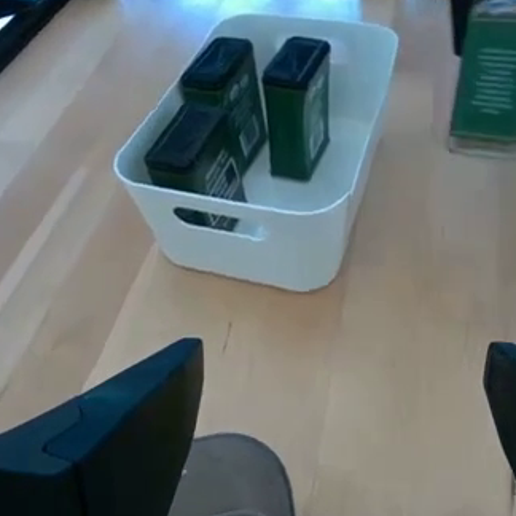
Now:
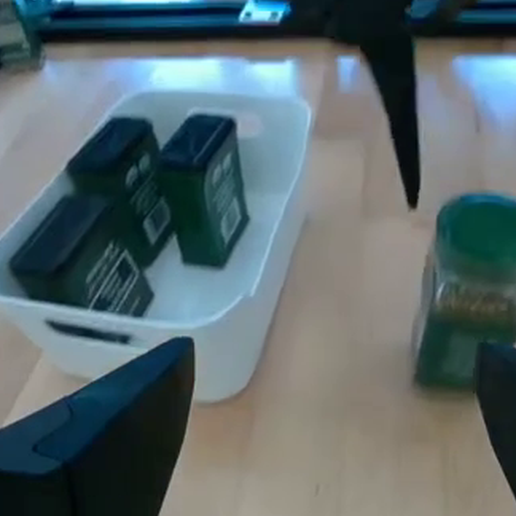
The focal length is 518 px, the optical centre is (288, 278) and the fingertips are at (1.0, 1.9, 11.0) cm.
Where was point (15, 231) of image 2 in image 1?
[145, 131]
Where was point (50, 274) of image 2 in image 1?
[183, 167]
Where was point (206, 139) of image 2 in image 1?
[306, 59]
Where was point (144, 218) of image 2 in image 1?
[240, 132]
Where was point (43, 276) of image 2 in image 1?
[176, 169]
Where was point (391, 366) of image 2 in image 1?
[461, 271]
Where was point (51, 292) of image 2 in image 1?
[180, 183]
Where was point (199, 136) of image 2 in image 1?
[300, 56]
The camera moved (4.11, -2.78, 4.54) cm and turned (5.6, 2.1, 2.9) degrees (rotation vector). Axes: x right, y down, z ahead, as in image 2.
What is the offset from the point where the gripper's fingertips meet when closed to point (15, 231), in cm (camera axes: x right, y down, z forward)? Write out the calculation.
In image 1: (145, 131)
Lens distortion: small
With the camera's turn undone = (145, 131) rotated by (-5.6, -2.1, -2.9) degrees = (122, 191)
Parallax in x = 122 − 15 = 107 px
Pixels from centre = 122 − 288 = -166 px
Depth = (focal length × move right − pixels from centre × move ahead) ÷ parallax = (518 × 4.11 − (-166) × 4.54) ÷ 107 = (2128.98 − (-753.64)) ÷ 107 = 2882.62 ÷ 107 = 26.9 cm
Right of the camera = (x − centre x) × depth ÷ focal length = (15 − 288) × 26.9 ÷ 518 = -14.2 cm
Down from the camera = (y − centre y) × depth ÷ focal length = (231 − 278) × 26.9 ÷ 518 = -2.4 cm
Offset = (right, down, depth) − fingertips = (-14.2, -2.4, 26.9) − (1.0, 1.9, 11.0) = (-15.2, -4.3, 15.9) cm
Between the fingers? no
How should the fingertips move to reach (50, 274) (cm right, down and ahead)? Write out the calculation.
In image 1: (183, 167)
Lens distortion: small
With the camera's turn undone = (183, 167) rotated by (-5.6, -2.1, -2.9) degrees = (161, 224)
Parallax in x = 161 − 50 = 111 px
Pixels from centre = 161 − 288 = -127 px
Depth = (focal length × move right − pixels from centre × move ahead) ÷ parallax = (518 × 4.11 − (-127) × 4.54) ÷ 111 = (2128.98 − (-576.58)) ÷ 111 = 2705.56 ÷ 111 = 24.4 cm
Right of the camera = (x − centre x) × depth ÷ focal length = (50 − 288) × 24.4 ÷ 518 = -11.2 cm
Down from the camera = (y − centre y) × depth ÷ focal length = (274 − 278) × 24.4 ÷ 518 = -0.2 cm
Offset = (right, down, depth) − fingertips = (-11.2, -0.2, 24.4) − (1.0, 1.9, 11.0) = (-12.2, -2.1, 13.4) cm
Between the fingers? no
